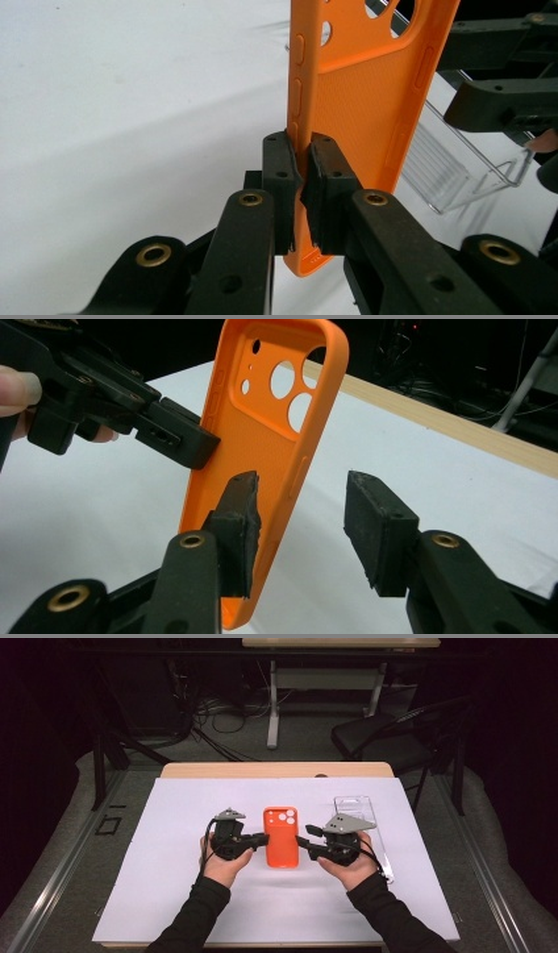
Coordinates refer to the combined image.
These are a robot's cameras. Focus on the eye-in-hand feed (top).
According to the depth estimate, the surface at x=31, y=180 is 171 mm from the camera.
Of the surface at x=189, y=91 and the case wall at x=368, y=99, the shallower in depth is the case wall at x=368, y=99.
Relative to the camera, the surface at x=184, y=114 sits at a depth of 235 mm.
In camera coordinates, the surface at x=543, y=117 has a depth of 112 mm.
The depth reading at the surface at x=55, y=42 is 228 mm.
